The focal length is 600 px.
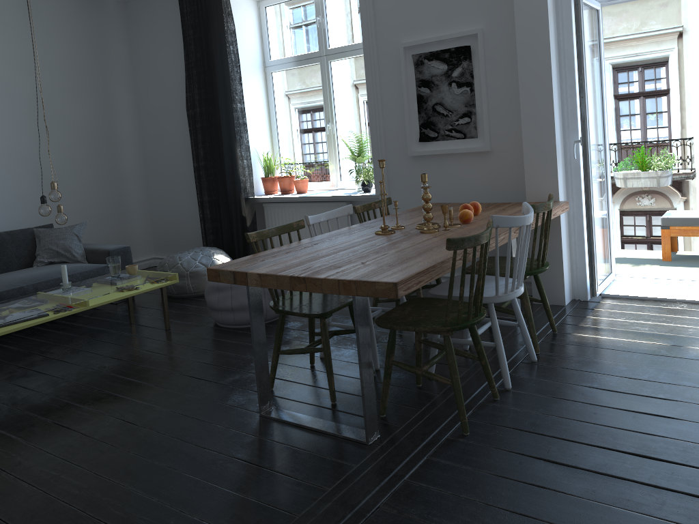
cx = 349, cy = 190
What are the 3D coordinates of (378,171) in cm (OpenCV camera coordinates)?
(24, -16, 499)

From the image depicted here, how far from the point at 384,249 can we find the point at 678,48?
10.3m

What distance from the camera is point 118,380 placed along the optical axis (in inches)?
135

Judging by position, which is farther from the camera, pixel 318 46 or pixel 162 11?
pixel 162 11

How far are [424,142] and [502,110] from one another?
2.24ft

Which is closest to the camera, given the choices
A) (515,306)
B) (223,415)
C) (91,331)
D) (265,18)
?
(223,415)

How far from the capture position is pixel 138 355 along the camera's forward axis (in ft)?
12.5

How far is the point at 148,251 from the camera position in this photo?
6859 mm

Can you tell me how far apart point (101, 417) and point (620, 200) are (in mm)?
10982

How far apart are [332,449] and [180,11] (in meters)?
4.79

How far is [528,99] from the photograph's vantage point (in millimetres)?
4036

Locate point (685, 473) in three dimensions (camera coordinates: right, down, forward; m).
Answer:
(1.15, 0.98, 2.07)

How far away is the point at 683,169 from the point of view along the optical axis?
36.3 feet

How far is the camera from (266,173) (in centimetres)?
601

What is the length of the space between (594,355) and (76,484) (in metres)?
2.51

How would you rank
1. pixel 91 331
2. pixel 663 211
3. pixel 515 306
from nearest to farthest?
1. pixel 515 306
2. pixel 91 331
3. pixel 663 211

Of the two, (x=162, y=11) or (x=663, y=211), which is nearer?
(x=162, y=11)

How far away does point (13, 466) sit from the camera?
2.53 metres

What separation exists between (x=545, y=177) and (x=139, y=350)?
2.91 meters

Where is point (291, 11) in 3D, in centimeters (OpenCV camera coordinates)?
(-58, -177, 597)

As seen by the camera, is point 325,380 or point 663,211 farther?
point 663,211

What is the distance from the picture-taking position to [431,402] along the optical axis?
9.14 ft

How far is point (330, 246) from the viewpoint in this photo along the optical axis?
10.0 feet
